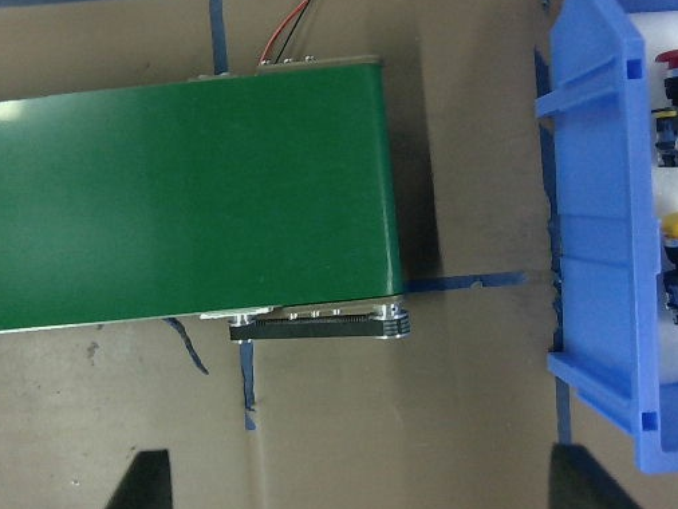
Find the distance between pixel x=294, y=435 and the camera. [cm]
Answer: 48.4
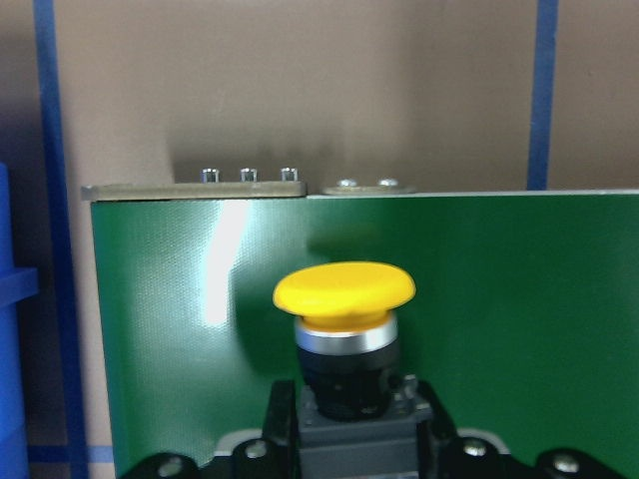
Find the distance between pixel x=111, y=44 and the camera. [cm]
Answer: 22.3
